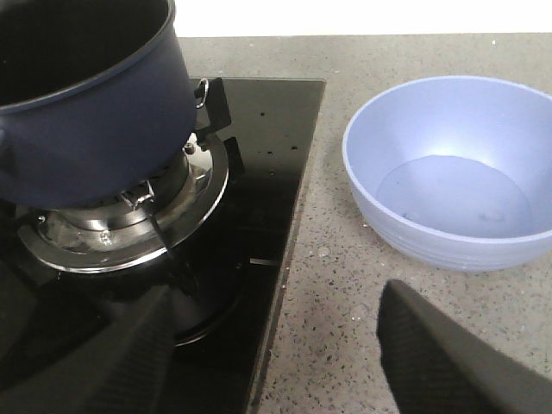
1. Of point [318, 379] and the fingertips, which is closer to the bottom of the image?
point [318, 379]
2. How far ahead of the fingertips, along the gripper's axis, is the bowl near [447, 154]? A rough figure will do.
0.22m
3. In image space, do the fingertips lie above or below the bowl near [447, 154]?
below
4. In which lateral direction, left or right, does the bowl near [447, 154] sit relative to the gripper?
right
